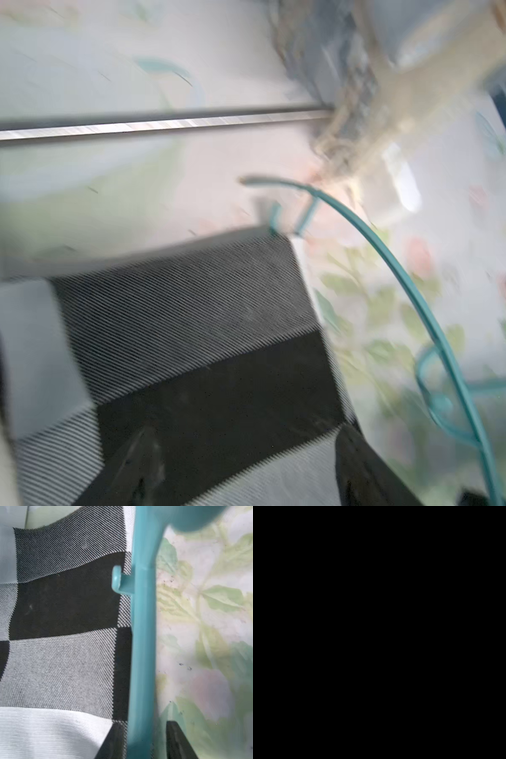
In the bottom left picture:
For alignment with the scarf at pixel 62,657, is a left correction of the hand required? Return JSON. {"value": true}
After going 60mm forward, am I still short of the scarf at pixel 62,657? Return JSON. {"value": true}
